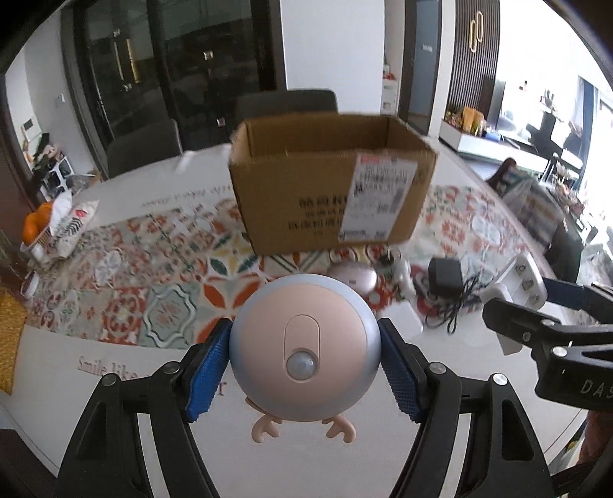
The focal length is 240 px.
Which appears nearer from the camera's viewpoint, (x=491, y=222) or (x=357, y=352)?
(x=357, y=352)

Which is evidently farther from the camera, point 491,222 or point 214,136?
point 214,136

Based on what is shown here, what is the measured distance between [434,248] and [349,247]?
0.143 meters

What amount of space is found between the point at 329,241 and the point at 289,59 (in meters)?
1.321

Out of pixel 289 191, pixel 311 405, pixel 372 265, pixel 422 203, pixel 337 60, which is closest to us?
pixel 311 405

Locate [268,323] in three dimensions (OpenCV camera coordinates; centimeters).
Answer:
(-1.4, 2.5, 9.2)

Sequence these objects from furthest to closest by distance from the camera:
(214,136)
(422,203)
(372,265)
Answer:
(214,136)
(372,265)
(422,203)

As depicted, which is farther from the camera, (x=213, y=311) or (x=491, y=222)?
(x=491, y=222)

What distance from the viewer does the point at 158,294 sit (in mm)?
301

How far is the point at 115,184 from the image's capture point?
567 millimetres

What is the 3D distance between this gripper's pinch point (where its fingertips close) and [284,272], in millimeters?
191

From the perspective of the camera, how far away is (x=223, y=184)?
47.4 cm

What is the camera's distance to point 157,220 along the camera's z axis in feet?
1.355

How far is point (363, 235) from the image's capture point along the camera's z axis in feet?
1.028

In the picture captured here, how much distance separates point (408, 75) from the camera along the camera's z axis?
2405mm

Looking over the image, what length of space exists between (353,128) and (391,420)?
0.398 metres

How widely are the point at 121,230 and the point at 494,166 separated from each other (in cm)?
343.4

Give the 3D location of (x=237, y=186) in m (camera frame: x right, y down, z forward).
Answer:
(-0.071, -0.079, 0.235)

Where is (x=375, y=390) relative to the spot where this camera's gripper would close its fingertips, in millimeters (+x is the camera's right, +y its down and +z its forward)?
(76, 103, 84)

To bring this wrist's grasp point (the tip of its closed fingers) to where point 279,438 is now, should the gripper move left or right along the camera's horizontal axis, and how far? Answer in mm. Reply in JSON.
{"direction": "left", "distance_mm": 24}

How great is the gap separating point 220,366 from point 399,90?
13.181 ft

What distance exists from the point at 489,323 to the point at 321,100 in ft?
2.786

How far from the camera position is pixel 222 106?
1.262 metres

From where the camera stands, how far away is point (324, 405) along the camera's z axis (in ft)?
0.268

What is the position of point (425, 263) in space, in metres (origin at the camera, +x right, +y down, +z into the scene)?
(0.178, 0.005, 0.315)

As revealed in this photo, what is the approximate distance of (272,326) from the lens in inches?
3.57

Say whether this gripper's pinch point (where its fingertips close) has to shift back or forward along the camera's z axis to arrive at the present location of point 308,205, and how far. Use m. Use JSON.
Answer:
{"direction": "forward", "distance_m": 0.133}
